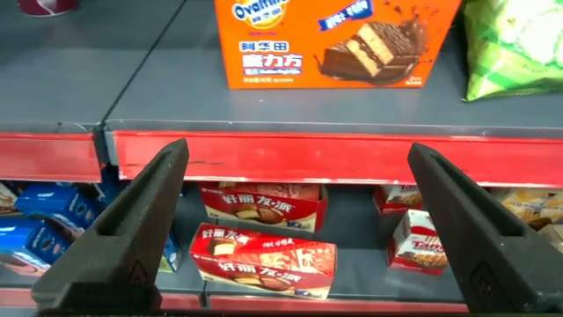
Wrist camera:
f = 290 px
Query: How far would I have to move to get from the red-and-white box at (284,265) to the blue box at (33,246) in a straight line?
Result: 42.3 centimetres.
Query: How far would I have to move to get from the orange box at (300,43) to the green bag at (513,26) in a straight line?
Result: 17.3 centimetres.
Query: Compute the depth of the green bag at (513,26) in camera coordinates.
Result: 23.2 centimetres.
Query: How far does the camera sit from the red-and-white box at (284,265)?
Result: 47.1 centimetres.
Query: Which is more close to camera, the blue box at (33,246) or the orange box at (300,43)?
Result: The orange box.
